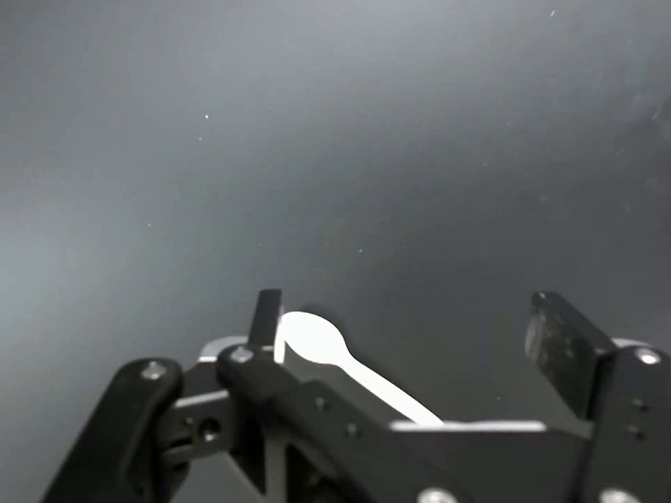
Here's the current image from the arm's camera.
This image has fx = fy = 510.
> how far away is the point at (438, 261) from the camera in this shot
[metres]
0.352 metres
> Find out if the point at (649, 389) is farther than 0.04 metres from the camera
Yes
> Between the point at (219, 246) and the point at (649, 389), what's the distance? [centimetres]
29.5 centimetres
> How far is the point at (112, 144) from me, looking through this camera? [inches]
13.6 inches
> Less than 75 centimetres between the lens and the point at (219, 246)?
Yes
